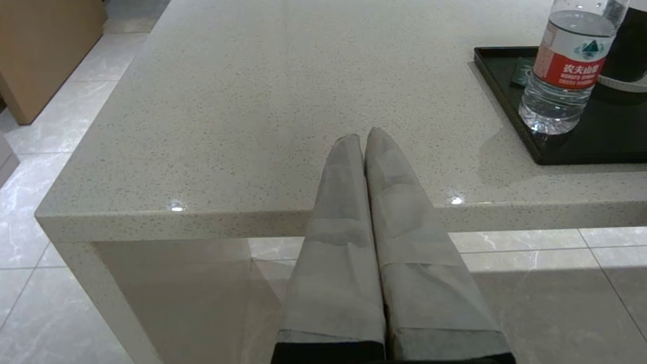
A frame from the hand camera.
real distance the tray at (501, 83) to the spot at pixel (137, 271) (m) ... 0.535
the spot at pixel (210, 266)/the tray at (501, 83) farther from lens ... spot at pixel (210, 266)
distance from camera to the spot at pixel (618, 249) (m) ... 1.498
the spot at pixel (9, 300) camera depth (m) ... 1.430
the spot at pixel (205, 255) farther than the spot at pixel (137, 271) by (m) ... 0.360
depth to the spot at pixel (183, 339) (m) ... 0.742
